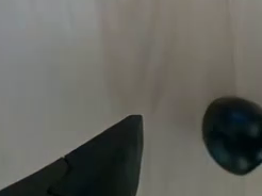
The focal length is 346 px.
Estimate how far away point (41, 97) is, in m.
0.11
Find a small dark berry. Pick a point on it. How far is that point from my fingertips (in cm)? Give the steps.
Where the fingertips would meet: at (213, 130), depth ≈ 11.0 cm
Small dark berry: at (239, 134), depth ≈ 10.8 cm
Forward = object depth − fingertip depth = 10.8 − 11.0 = -0.2 cm
Right of the fingertips ≈ 0.8 cm
Down from the fingertips ≈ 0.1 cm
Straight-line distance = √(forward² + right² + down²) = √((-0.2)² + 0.8² + 0.1²) = 0.8 cm
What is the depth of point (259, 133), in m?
0.11
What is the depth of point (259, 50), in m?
0.12
